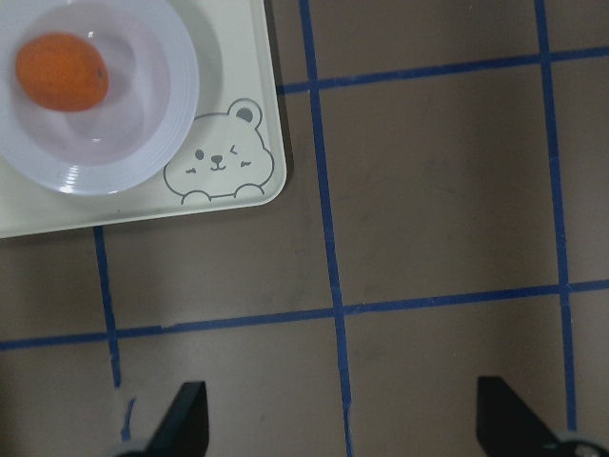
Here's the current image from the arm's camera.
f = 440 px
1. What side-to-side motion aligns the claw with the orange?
Left: 9.1 inches.
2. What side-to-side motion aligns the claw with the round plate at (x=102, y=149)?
Left: 8.9 inches.
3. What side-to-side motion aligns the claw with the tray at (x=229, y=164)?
Left: 3.7 inches.
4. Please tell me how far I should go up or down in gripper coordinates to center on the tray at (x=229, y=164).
Up: 3.6 inches.
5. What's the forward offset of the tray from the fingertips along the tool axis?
About 12.4 inches.
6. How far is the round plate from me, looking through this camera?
About 18.2 inches.
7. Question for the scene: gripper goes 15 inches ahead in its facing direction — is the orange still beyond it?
No.
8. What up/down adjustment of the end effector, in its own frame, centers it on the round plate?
Up: 4.2 inches.
